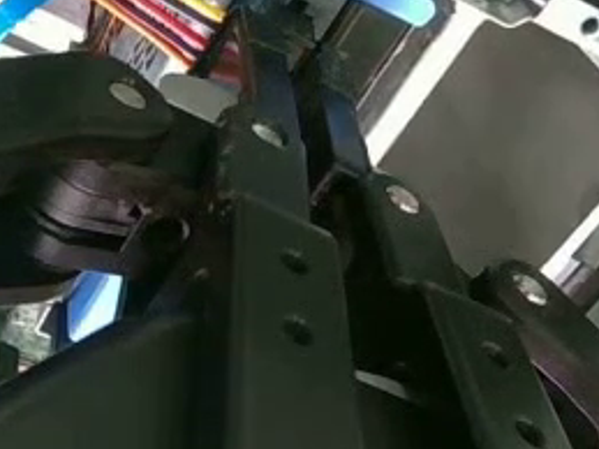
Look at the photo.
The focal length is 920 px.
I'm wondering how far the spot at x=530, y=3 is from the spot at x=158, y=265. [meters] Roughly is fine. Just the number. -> 0.08
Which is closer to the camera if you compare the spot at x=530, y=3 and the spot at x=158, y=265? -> spot at x=158, y=265
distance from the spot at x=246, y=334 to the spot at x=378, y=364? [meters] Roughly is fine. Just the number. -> 0.04
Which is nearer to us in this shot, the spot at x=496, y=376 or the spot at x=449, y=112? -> spot at x=496, y=376
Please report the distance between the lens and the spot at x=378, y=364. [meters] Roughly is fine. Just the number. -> 0.11
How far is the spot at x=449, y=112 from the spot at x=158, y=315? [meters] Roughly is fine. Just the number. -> 0.20
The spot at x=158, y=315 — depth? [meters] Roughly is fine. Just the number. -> 0.09
